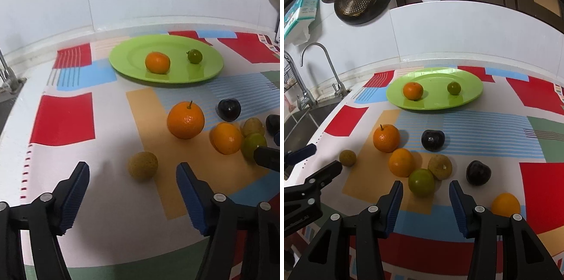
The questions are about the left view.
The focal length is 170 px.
the brown fruit at pixel 142,164 width, estimated (meters) ... 0.028
